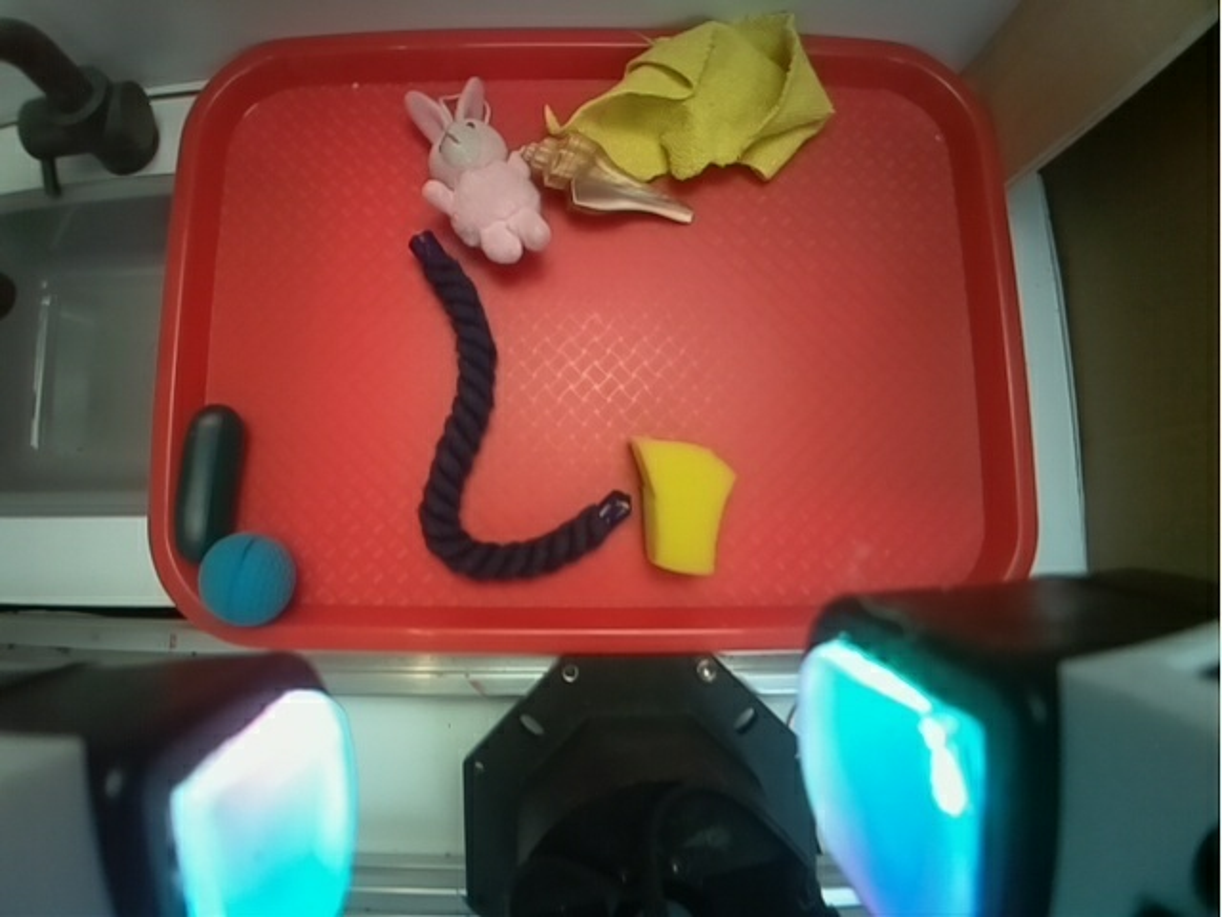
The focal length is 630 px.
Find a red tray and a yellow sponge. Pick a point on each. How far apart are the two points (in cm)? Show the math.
Red tray: pixel (821, 325), depth ≈ 29.9 cm
Yellow sponge: pixel (682, 505), depth ≈ 27.8 cm
Offset across the image ≈ 11.0 cm
Depth offset = 29.9 - 27.8 = 2.1 cm
Straight-line distance = √(offset across the image² + depth offset²) = √(11.0² + 2.1²) = 11.2 cm
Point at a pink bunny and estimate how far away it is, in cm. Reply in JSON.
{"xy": [482, 182], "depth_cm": 27.0}
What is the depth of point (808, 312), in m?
0.299
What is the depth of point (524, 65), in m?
0.299
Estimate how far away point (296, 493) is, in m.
0.286
